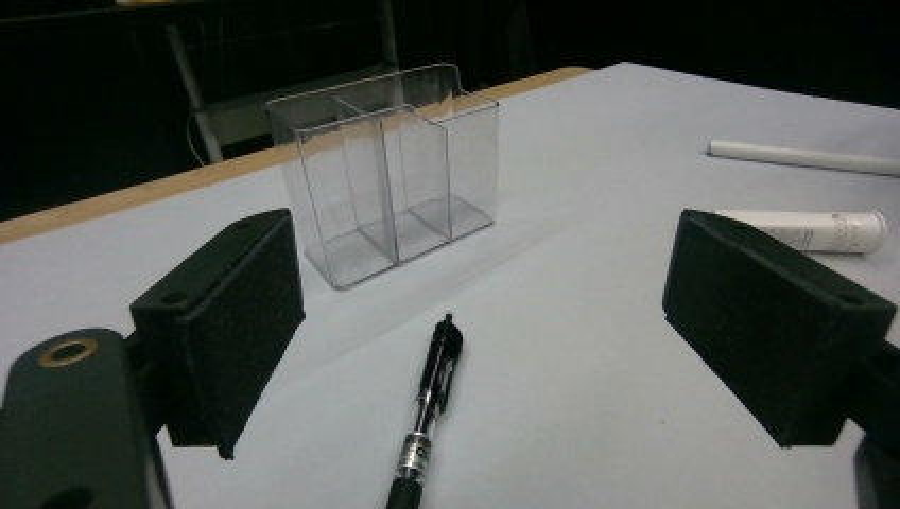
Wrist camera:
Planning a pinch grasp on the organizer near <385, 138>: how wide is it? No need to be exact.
Approximately 13 cm.

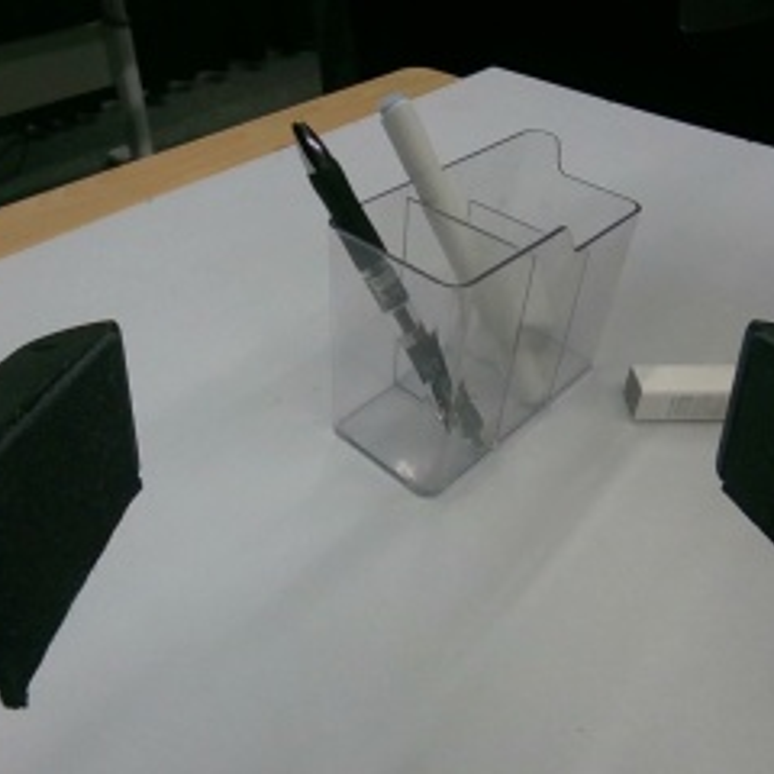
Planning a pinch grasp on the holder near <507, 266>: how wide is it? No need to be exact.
Approximately 15 cm.

